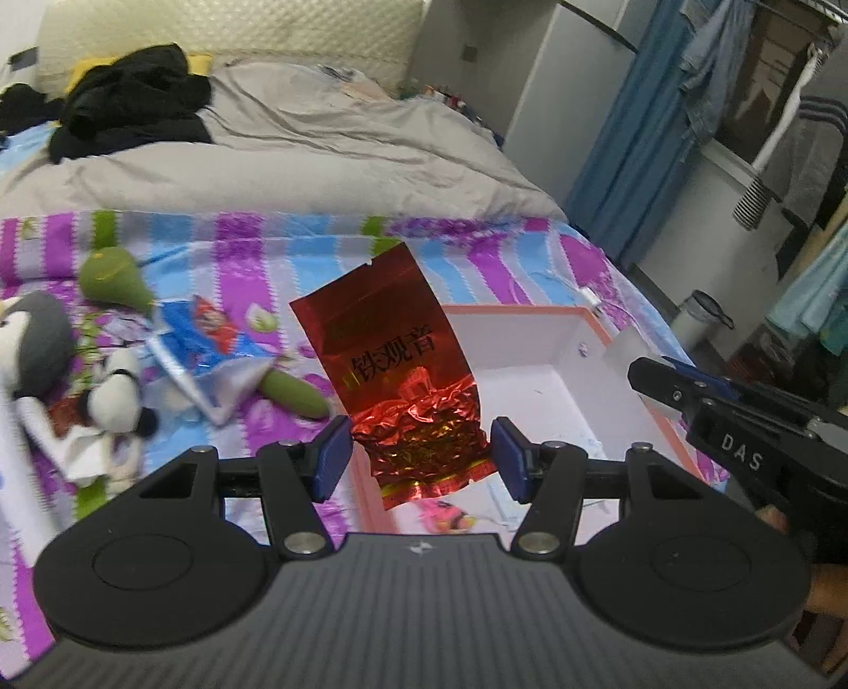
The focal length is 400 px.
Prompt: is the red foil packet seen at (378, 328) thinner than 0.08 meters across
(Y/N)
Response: Y

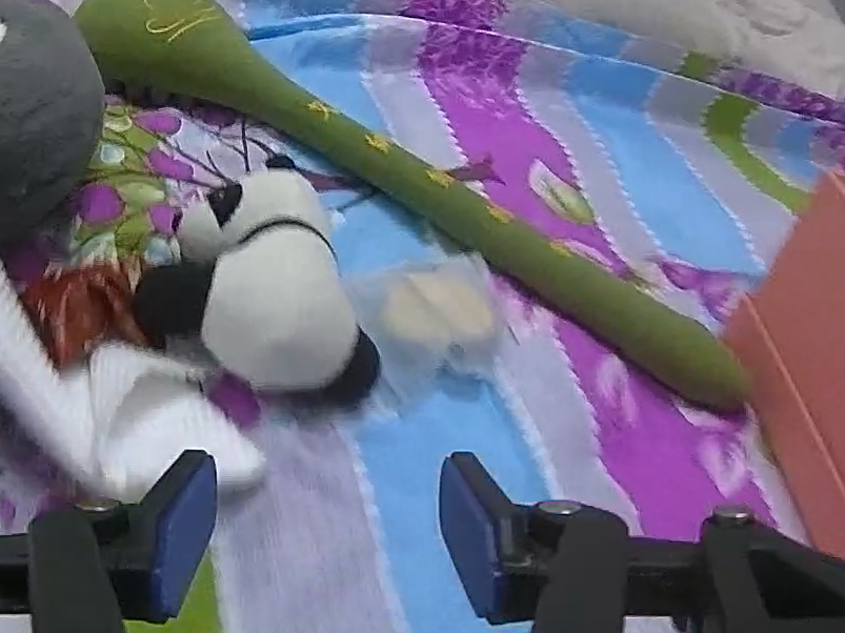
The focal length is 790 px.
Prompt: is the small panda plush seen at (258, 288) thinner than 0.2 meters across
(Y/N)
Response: Y

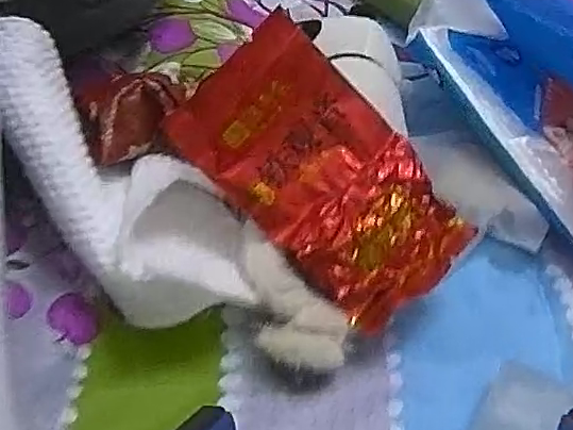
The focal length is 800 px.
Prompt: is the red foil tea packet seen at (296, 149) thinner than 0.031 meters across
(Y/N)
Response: N

